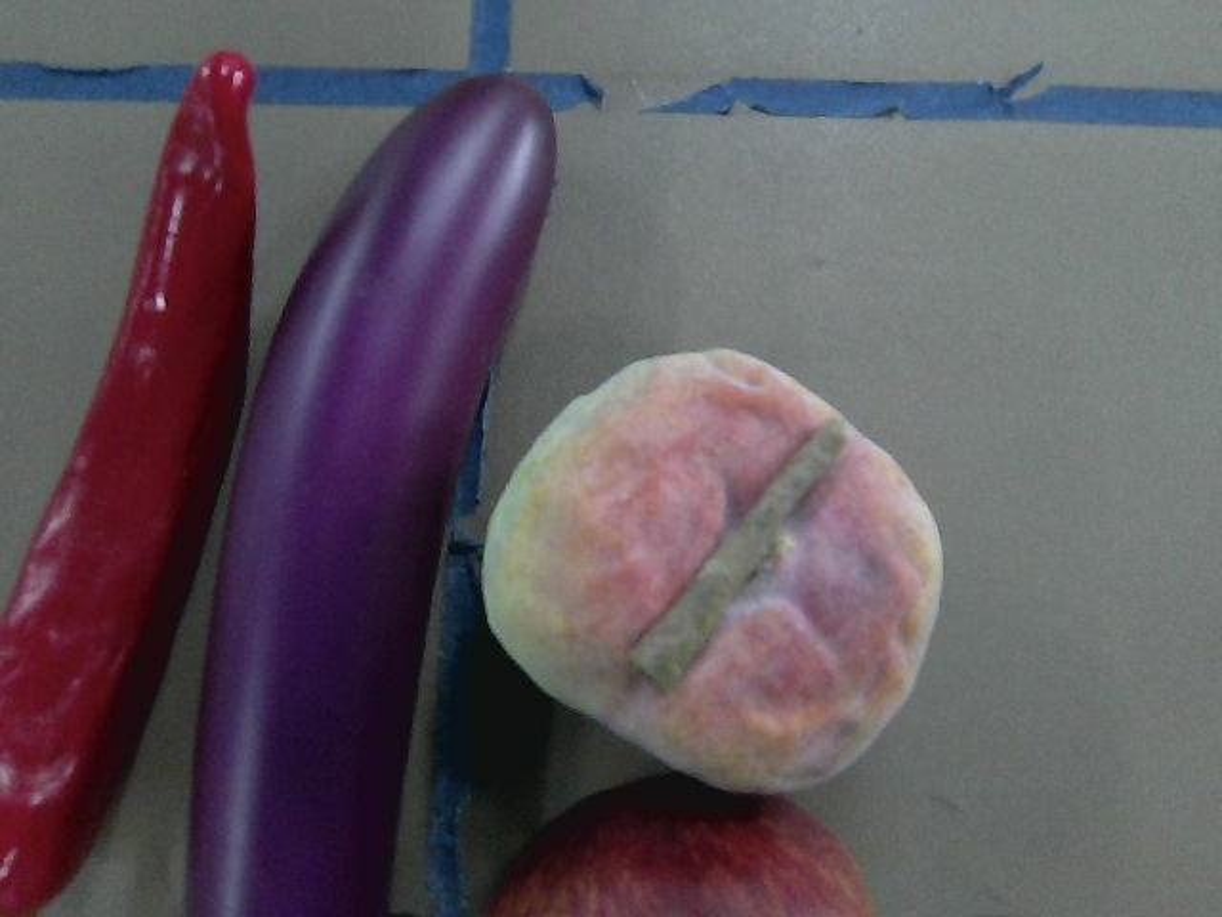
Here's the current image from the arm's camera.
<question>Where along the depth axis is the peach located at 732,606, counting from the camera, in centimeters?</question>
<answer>13.5 centimeters from the camera.</answer>
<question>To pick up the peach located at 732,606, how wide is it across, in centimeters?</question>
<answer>7.3 centimeters, roughly.</answer>
